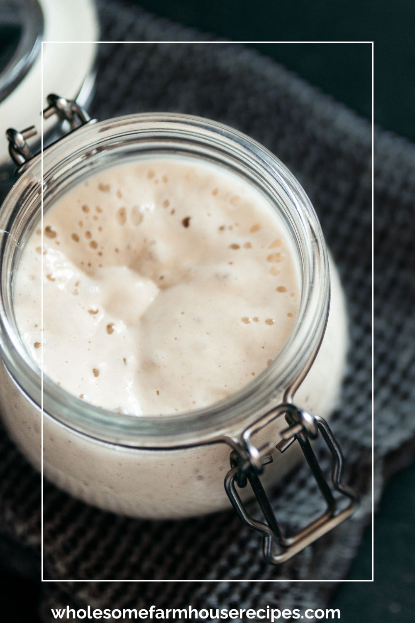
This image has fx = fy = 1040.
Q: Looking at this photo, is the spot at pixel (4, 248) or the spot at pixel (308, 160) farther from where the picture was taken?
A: spot at pixel (308, 160)
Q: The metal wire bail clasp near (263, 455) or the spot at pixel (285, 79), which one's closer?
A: metal wire bail clasp near (263, 455)
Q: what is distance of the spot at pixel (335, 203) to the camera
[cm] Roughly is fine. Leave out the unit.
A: 40
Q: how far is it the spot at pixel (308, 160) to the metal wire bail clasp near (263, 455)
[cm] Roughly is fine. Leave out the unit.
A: 14
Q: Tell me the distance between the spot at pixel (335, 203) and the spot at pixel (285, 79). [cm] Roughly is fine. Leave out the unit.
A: 5
